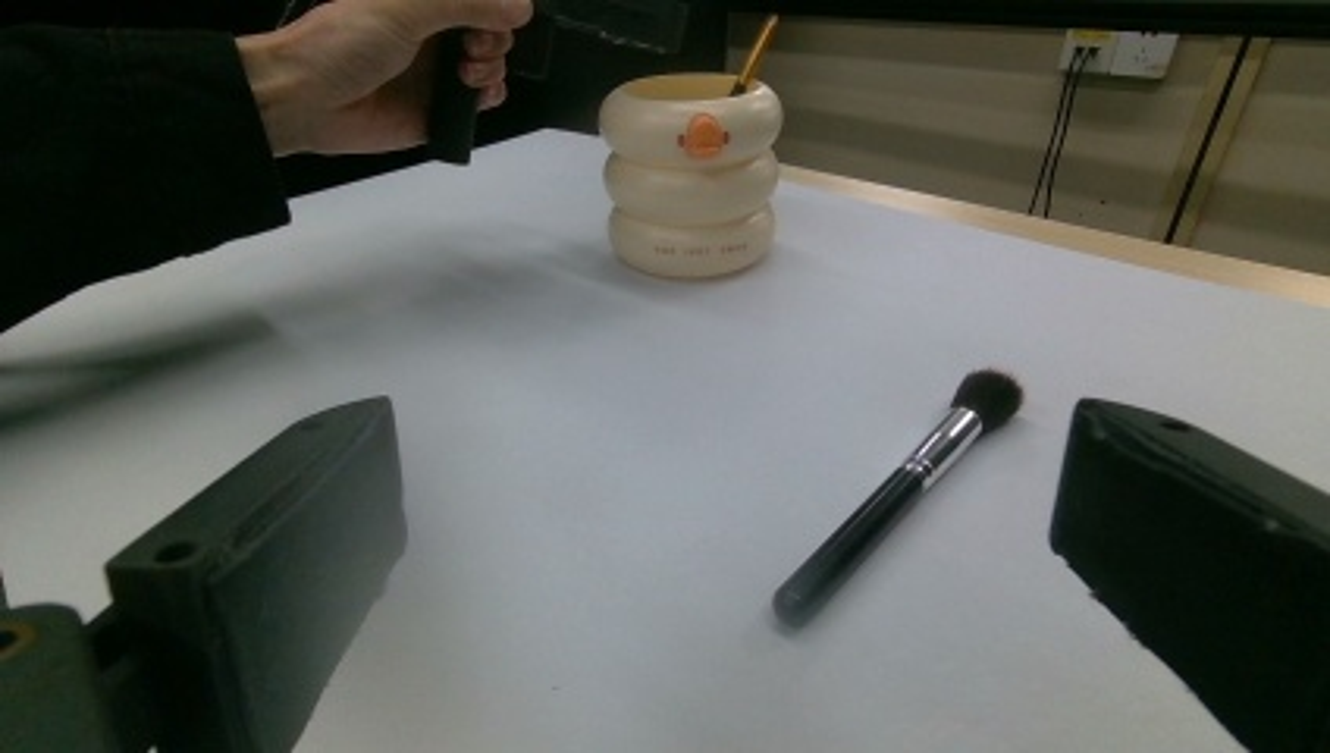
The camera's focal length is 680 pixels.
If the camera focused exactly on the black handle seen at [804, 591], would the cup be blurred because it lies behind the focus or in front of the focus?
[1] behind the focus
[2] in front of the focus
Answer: [1]
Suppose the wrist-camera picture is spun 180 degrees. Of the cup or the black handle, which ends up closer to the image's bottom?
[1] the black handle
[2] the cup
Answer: [2]
